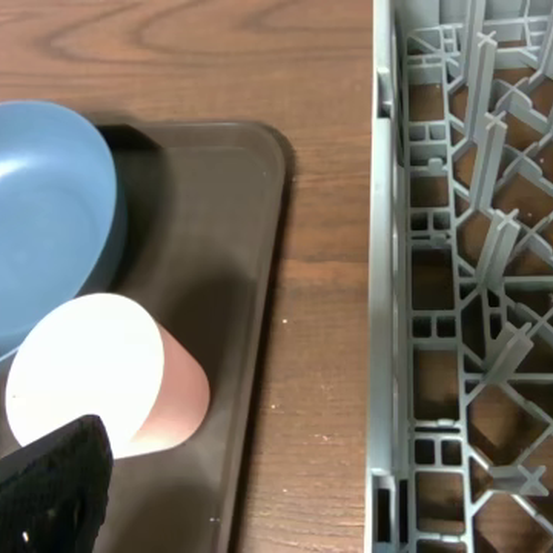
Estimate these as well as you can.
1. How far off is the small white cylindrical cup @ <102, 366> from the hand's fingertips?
The small white cylindrical cup @ <102, 366> lies roughly 168 mm from the fingertips.
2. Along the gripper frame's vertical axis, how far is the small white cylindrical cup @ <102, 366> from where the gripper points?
The up/down offset of the small white cylindrical cup @ <102, 366> from the tool axis, in the end effector's frame, is 60 mm down.
